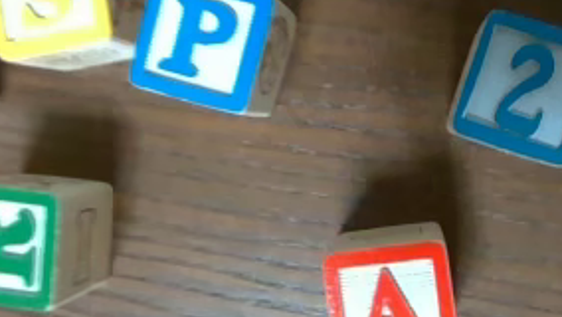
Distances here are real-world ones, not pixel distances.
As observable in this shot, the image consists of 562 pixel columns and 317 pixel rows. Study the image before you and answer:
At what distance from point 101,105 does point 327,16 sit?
0.232ft

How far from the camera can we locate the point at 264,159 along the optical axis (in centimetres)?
18.6

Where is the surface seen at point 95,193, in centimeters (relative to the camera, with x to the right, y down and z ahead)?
(-5.0, 1.0, 18.5)

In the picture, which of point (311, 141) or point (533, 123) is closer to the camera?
point (533, 123)

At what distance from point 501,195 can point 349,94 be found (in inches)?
2.00

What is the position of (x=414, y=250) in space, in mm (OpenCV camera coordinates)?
(31, 21, 148)

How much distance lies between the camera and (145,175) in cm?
19.3

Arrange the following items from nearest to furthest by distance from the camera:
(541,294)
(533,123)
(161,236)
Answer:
(533,123) < (541,294) < (161,236)

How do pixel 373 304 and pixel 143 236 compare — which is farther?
pixel 143 236

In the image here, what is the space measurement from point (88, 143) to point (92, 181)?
0.036 ft

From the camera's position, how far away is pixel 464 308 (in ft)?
0.57

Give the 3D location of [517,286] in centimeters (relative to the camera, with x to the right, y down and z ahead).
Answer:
(6.6, 3.6, 17.2)

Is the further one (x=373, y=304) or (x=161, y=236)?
(x=161, y=236)

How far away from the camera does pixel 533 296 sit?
171 millimetres

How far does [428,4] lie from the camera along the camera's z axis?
0.572 ft

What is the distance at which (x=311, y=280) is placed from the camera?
7.24 inches

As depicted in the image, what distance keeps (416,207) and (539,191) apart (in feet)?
0.11

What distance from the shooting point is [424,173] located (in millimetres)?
176

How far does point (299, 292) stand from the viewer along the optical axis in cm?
18.5

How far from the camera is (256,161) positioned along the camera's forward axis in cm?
18.6

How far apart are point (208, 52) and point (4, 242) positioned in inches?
2.77

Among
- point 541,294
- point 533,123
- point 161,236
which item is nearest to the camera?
point 533,123

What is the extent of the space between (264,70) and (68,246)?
68 mm
